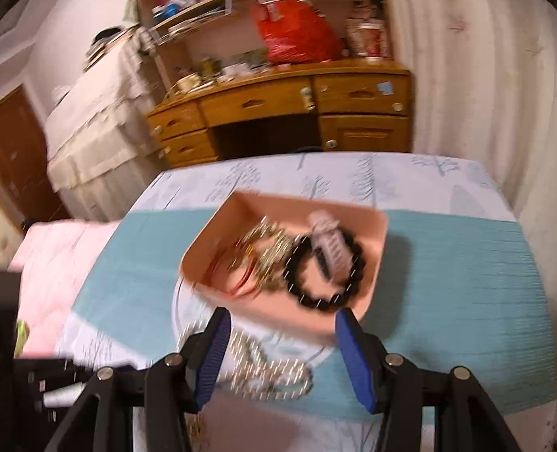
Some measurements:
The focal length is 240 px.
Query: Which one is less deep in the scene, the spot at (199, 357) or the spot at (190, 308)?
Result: the spot at (199, 357)
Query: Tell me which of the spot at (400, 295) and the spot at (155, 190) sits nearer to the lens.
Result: the spot at (400, 295)
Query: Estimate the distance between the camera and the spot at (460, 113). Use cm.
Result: 38.4 cm
